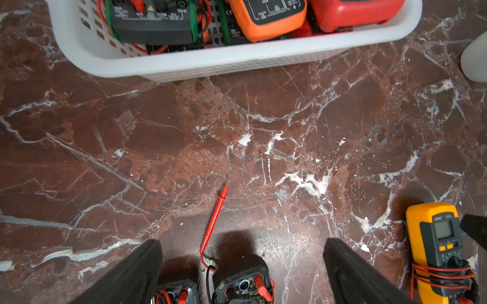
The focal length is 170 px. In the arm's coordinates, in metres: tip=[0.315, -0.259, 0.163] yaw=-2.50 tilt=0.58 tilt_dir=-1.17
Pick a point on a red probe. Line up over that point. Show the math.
Red probe: at (222, 197)
Going straight down, the gripper lands at: (226, 200)
Error right in the image ≈ -0.005 m
Error up in the image ≈ 0.003 m
Image right, in the arm's axes = (cos(yaw), sin(yaw)) = (cos(-2.50), sin(-2.50)) = (-0.801, -0.598)
Image up, in the arm's axes = (-sin(yaw), cos(yaw)) = (0.598, -0.801)
Move = error right × image right + error up × image up = -0.005 × (-0.801, -0.598) + 0.003 × (0.598, -0.801) = (0.006, 0.001) m
Goal = tip + move = (0.315, -0.259) + (0.006, 0.001) = (0.321, -0.258) m
Length of the move = √(0.006² + 0.001²) = 0.006 m
Lined up before moving (within 0.02 m)? 0.006 < 0.02, so yes
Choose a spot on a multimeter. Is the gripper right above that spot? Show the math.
Multimeter: at (267, 19)
Going straight down, the gripper lands at: (226, 200)
Error right in the image ≈ 0.039 m
Error up in the image ≈ 0.187 m
Image right, in the arm's axes = (cos(yaw), sin(yaw)) = (cos(-2.50), sin(-2.50)) = (-0.801, -0.598)
Image up, in the arm's axes = (-sin(yaw), cos(yaw)) = (0.598, -0.801)
Move = error right × image right + error up × image up = 0.039 × (-0.801, -0.598) + 0.187 × (0.598, -0.801) = (0.081, -0.173) m
Goal = tip + move = (0.315, -0.259) + (0.081, -0.173) = (0.396, -0.432) m
Length of the move = √(0.081² + (-0.173)²) = 0.191 m
Lined up (within 0.02 m)? 0.191 ≥ 0.02, so no
